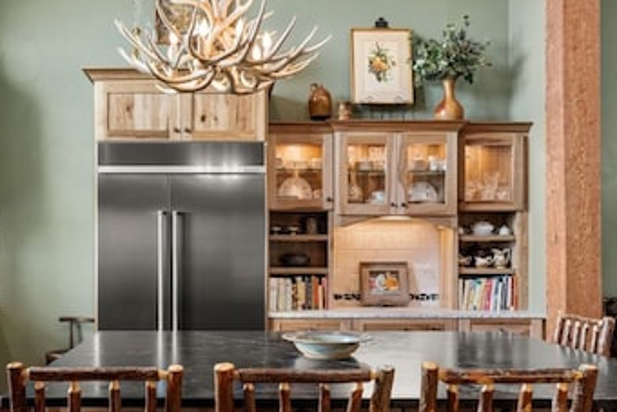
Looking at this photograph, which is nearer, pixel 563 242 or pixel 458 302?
pixel 563 242

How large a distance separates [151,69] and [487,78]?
3.58 metres

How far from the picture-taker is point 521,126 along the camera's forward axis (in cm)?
544

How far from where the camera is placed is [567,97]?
459 centimetres

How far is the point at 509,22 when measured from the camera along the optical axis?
5.94 m

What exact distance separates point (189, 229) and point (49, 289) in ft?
4.72

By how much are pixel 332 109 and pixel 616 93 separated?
2.19 m

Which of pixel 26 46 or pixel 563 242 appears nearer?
pixel 563 242

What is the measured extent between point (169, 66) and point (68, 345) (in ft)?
10.4

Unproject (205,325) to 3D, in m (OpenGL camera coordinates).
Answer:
(-0.73, -0.86, -4.81)

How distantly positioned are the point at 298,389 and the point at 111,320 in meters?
2.99

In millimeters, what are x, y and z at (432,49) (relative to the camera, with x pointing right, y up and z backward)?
(922, 1180, -5538)

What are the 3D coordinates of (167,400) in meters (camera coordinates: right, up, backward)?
(-0.36, -0.50, -1.72)

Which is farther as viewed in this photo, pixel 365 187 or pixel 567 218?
pixel 365 187

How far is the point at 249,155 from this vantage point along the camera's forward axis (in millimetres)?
4939

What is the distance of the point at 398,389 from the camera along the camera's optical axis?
216 cm

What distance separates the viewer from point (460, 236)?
5405 mm

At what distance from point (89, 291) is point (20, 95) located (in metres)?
1.70

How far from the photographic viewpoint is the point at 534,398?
83.9 inches

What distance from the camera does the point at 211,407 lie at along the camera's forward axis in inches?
78.7

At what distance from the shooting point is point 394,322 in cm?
498
